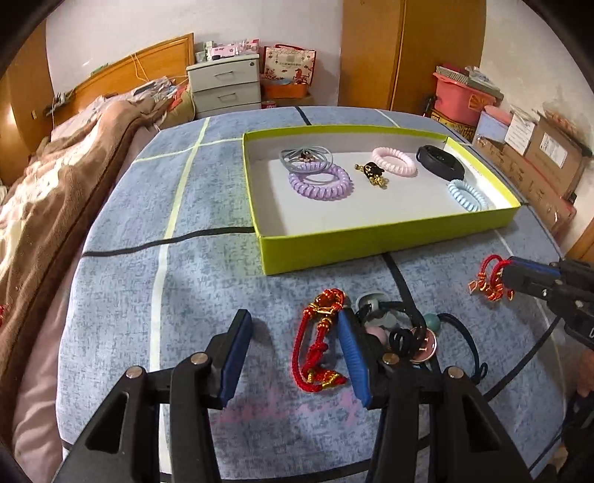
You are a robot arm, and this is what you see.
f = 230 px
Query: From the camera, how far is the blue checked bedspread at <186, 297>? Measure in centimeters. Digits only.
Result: 12.8
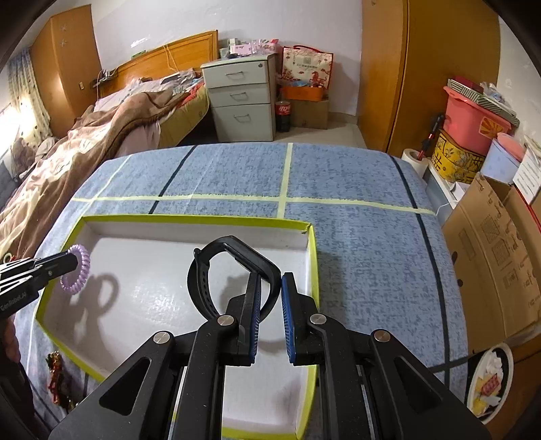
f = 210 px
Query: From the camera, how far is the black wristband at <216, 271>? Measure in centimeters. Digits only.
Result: 16.7
